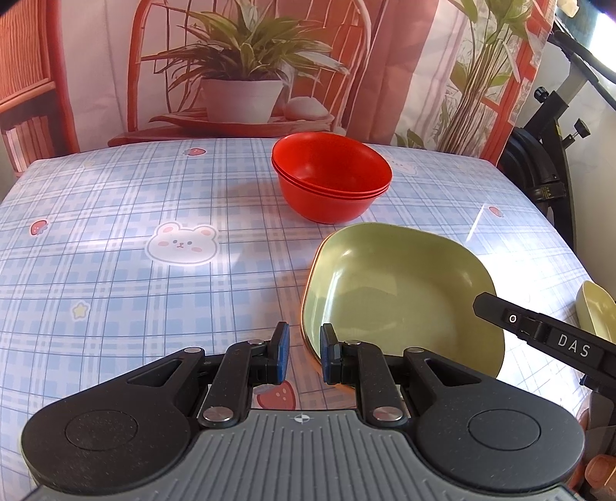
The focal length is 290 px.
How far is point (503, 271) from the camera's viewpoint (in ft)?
0.943

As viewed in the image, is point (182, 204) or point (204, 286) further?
point (182, 204)

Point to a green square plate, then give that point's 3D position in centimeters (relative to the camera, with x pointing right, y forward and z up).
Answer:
(400,293), at (7.9, 22.1, -2.6)

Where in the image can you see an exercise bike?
(547,154)

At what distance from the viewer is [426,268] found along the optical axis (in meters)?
0.226

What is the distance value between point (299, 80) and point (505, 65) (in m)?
0.511

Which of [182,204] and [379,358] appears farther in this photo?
[182,204]

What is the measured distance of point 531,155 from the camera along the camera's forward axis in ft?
2.046

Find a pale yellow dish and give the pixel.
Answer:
(595,312)

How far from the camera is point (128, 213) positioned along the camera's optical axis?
25.7 centimetres

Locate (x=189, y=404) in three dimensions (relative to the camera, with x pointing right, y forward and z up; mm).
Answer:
(-32, 71, -41)

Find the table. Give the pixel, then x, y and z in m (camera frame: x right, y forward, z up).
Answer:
(116, 239), at (-0.178, 0.233, 0.020)

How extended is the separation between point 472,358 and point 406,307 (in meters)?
0.068

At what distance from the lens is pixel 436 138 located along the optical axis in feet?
1.970

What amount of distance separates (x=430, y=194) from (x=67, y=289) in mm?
438

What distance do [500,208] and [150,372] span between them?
504mm

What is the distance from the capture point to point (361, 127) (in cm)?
55.7

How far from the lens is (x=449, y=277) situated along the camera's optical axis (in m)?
0.218

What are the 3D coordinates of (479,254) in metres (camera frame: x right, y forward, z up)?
(0.213, 0.299, 0.007)

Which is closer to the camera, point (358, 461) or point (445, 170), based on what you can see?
point (358, 461)

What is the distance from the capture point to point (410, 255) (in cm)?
22.7
